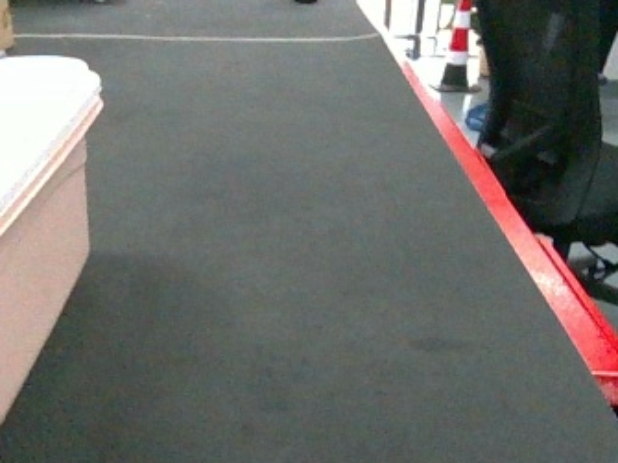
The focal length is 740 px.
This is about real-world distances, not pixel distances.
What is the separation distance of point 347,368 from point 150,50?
110.8 cm

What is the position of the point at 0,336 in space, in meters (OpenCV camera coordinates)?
(-0.172, 0.058, 0.396)

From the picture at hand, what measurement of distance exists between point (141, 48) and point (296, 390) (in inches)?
45.23

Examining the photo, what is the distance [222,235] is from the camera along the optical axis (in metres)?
0.703

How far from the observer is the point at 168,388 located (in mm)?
473

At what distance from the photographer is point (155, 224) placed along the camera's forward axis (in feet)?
2.363

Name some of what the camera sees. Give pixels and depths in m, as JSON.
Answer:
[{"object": "black office chair", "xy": [574, 72], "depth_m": 1.656}]

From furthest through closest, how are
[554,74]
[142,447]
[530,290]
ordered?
1. [554,74]
2. [530,290]
3. [142,447]

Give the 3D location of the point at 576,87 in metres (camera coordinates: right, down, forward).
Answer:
(0.571, -0.304, 1.678)

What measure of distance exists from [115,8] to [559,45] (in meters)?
1.081

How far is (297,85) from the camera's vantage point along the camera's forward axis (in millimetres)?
1234

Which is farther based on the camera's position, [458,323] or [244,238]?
[244,238]

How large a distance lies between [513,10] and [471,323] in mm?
1356

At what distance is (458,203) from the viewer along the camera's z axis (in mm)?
796

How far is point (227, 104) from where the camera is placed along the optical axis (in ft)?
3.668

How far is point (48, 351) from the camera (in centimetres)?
50.3

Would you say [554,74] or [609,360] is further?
[554,74]

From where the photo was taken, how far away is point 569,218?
1799 mm
